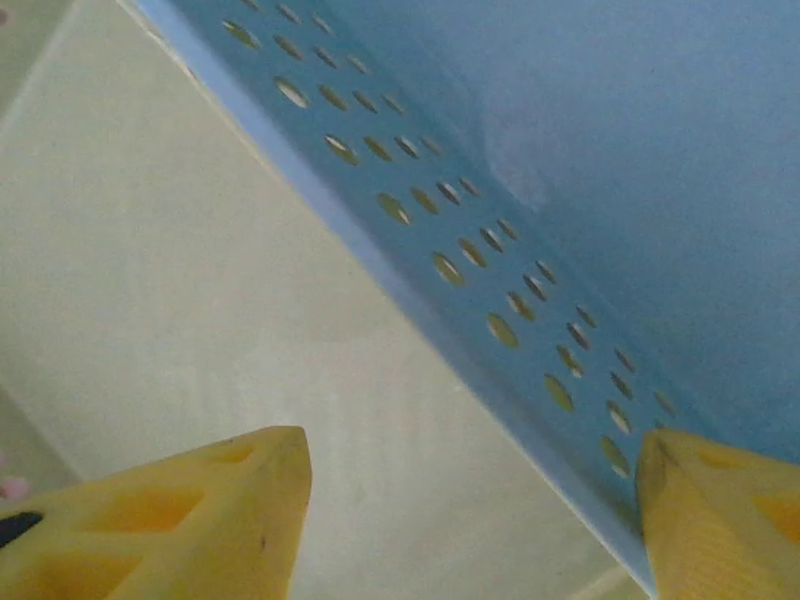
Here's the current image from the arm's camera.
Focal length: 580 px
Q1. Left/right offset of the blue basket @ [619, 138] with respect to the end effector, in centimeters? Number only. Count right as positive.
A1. 4.0

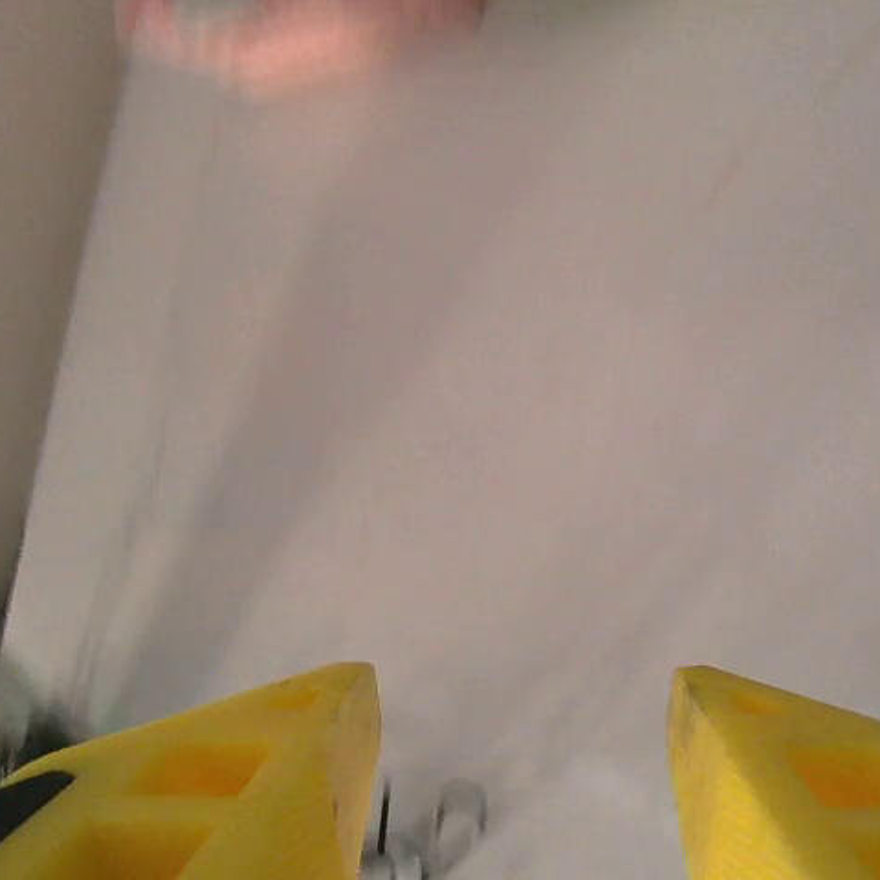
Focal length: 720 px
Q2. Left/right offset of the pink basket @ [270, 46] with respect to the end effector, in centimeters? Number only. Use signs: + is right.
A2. -13.6

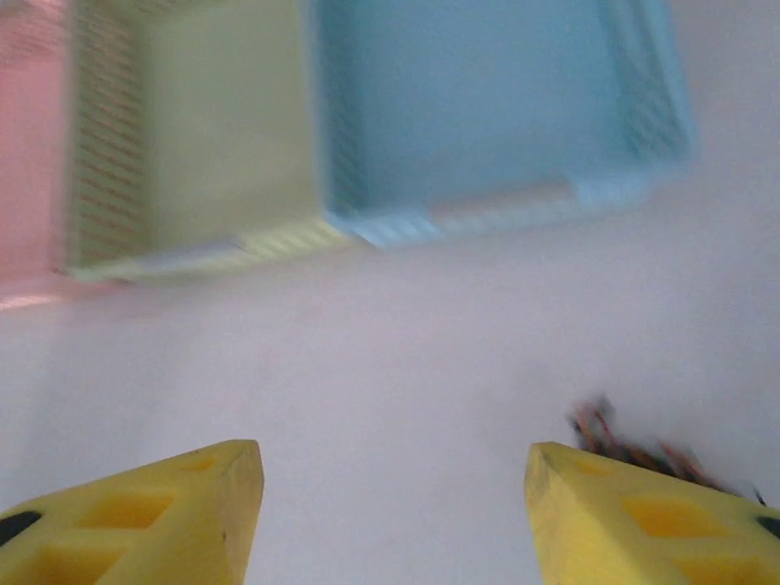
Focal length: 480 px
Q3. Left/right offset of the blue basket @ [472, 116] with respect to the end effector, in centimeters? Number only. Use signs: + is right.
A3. 5.9

